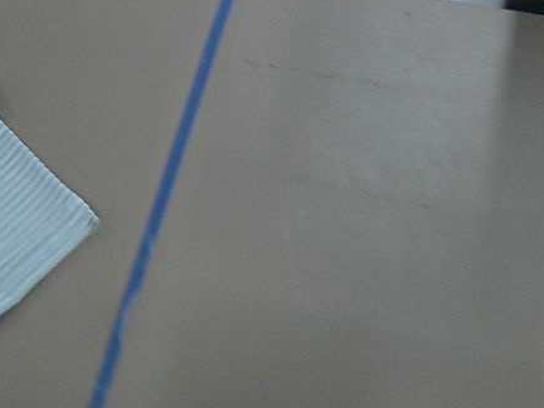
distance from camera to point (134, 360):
0.370 m
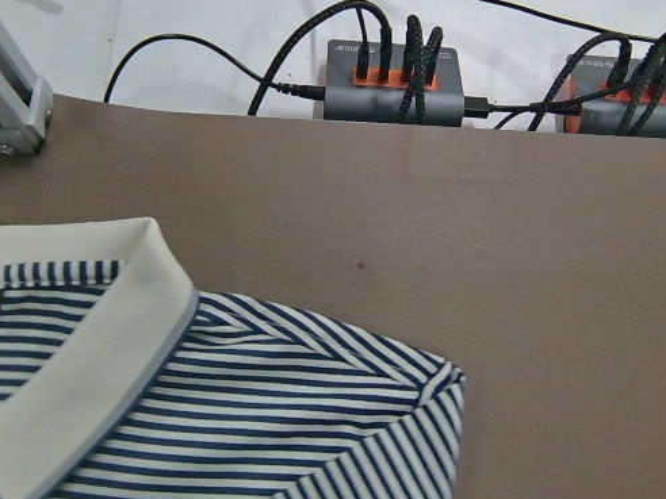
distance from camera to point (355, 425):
0.279 m
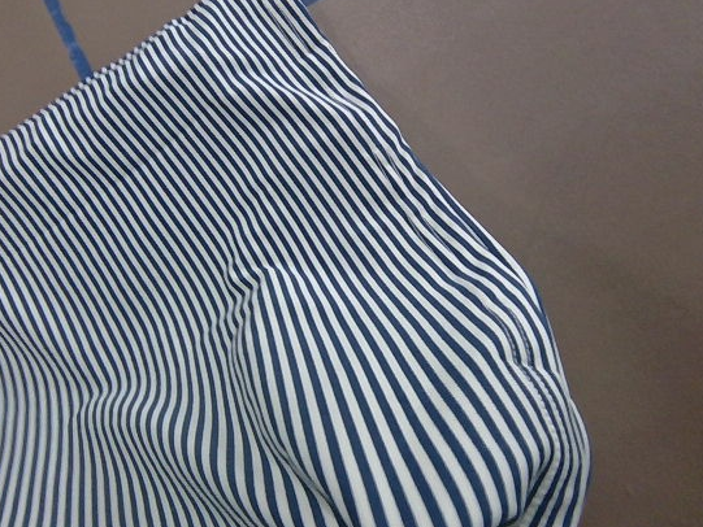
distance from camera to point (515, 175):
0.336 m
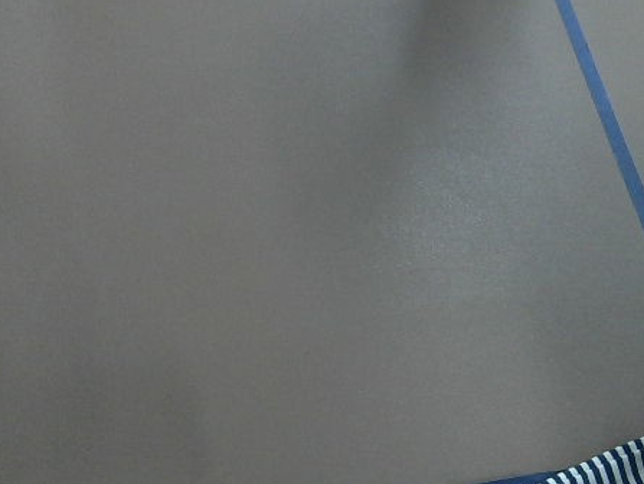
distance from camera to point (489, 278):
0.342 m
